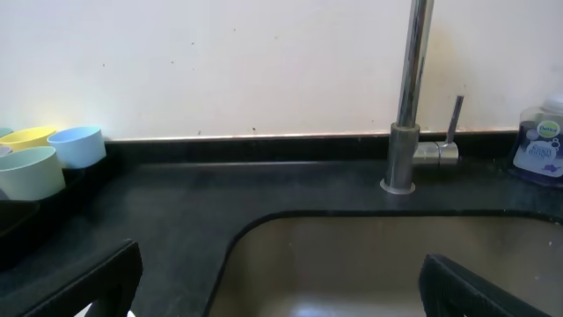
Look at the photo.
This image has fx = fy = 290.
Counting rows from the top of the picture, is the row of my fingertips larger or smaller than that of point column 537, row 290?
The row number is smaller for the fingertips.
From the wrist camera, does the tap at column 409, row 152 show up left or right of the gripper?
The tap at column 409, row 152 is positioned to the gripper's right.
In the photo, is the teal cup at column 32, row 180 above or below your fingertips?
The teal cup at column 32, row 180 appears above the fingertips in the photo.
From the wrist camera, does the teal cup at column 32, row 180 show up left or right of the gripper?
The teal cup at column 32, row 180 is positioned to the gripper's left.
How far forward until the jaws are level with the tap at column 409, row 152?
To be level with the tap at column 409, row 152, the gripper must still advance 26 centimeters.
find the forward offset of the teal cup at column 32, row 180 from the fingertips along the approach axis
Projected onto the approach axis, the distance from the fingertips to the teal cup at column 32, row 180 comes to 21 centimeters.
